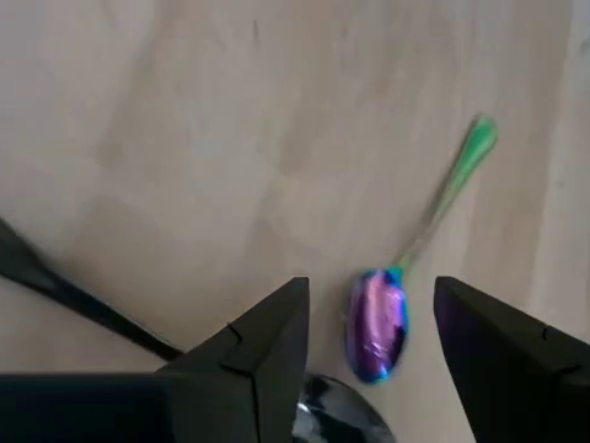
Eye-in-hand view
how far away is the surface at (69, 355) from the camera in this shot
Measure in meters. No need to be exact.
about 0.11m
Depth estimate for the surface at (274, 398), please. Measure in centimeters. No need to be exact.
about 7cm
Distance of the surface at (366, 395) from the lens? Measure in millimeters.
about 141mm
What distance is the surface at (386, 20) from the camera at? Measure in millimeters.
about 164mm
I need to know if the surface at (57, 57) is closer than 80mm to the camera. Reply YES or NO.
NO
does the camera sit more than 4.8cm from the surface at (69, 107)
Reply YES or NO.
YES
